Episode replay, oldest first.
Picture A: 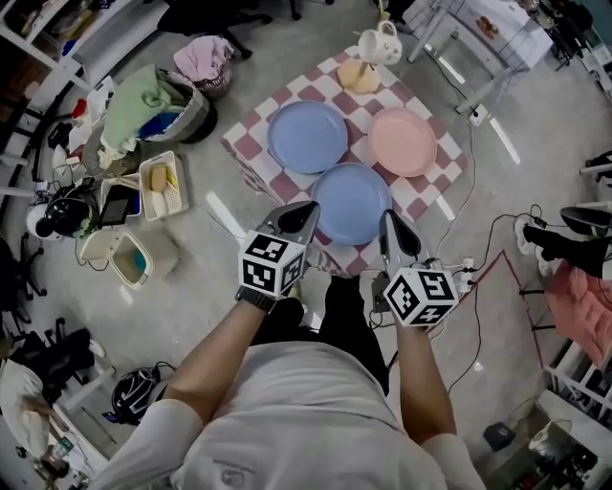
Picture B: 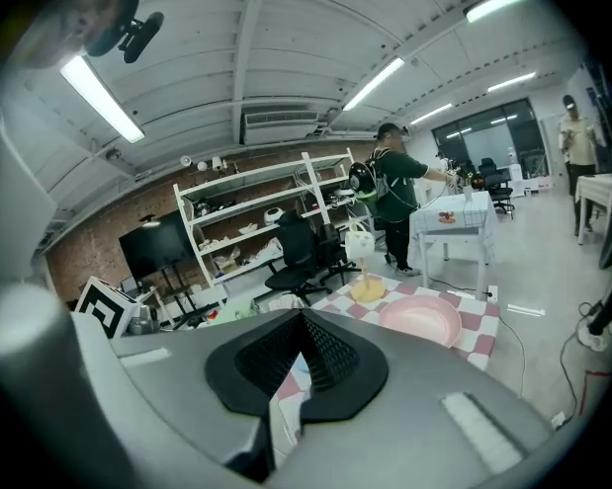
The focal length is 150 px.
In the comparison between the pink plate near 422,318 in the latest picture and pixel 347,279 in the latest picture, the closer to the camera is the pink plate near 422,318 in the latest picture.
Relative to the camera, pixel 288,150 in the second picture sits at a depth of 2.72 m.
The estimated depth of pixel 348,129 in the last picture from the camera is 3.25 m.
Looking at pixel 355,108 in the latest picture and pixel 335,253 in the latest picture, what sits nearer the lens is pixel 335,253 in the latest picture.
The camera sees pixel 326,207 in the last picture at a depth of 2.43 m.
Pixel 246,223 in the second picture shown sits 2.47 m from the camera.
